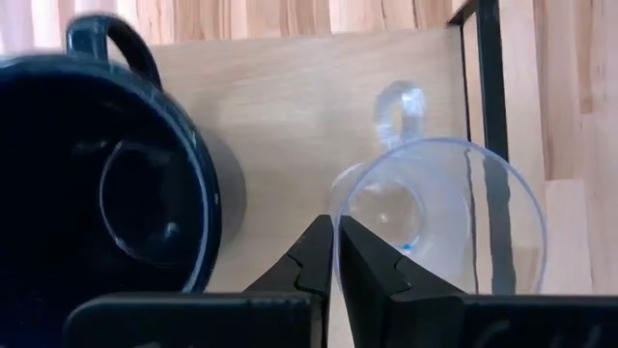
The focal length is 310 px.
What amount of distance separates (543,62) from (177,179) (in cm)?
38.9

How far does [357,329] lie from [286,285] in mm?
31

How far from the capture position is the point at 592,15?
0.340m

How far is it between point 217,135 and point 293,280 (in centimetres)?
14.2

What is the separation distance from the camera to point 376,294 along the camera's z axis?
0.063m

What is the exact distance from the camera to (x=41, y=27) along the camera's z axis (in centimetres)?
33.0

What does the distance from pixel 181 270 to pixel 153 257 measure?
19 millimetres

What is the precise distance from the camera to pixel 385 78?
18.8 cm

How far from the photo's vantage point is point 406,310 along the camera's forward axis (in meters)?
0.050

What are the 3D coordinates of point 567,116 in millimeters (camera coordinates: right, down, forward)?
(281, -66, 339)

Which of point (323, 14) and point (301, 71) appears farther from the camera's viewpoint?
point (323, 14)

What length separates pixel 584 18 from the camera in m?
0.340

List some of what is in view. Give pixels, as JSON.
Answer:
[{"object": "clear glass cup", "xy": [439, 217]}]

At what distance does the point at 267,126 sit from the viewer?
18.7 centimetres

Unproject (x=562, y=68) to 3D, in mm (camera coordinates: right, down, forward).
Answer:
(276, -119, 339)

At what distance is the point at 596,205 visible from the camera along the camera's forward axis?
0.339 meters

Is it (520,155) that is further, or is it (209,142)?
(520,155)

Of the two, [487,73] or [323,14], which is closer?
[487,73]
